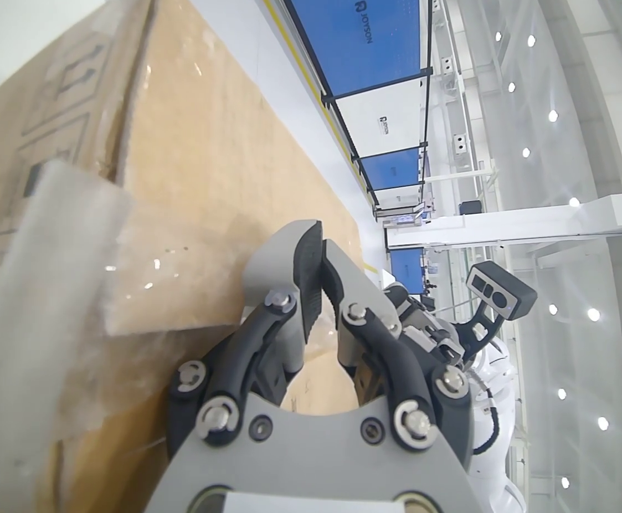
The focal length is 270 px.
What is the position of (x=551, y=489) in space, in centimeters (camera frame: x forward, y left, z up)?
(503.2, -505.0, -494.8)

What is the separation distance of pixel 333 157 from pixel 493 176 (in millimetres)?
4454

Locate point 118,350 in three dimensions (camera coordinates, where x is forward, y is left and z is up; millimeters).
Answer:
(67, 50, -24)

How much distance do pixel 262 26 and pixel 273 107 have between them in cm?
50.8

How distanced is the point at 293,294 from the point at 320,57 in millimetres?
2837

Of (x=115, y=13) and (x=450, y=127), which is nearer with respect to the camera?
(x=115, y=13)

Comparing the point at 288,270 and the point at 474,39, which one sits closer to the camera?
the point at 288,270

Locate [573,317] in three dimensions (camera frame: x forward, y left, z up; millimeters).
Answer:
(4723, -4970, -1180)

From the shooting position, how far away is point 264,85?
1660 mm

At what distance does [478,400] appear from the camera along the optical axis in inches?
13.48

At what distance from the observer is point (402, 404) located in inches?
2.42

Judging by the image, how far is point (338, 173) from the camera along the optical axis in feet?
10.743

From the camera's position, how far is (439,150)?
216.32 inches

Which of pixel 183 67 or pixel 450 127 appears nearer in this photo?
pixel 183 67

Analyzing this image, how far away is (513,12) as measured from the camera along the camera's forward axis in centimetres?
463.8

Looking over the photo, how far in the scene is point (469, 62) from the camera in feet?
17.879

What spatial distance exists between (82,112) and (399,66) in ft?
9.909

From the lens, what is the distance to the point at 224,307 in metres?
0.098

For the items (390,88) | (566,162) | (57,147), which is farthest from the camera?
(566,162)

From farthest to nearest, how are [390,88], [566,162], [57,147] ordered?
[566,162]
[390,88]
[57,147]

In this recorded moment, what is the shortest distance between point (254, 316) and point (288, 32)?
2.610m

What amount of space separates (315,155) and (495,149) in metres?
5.152

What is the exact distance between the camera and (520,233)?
15.091ft
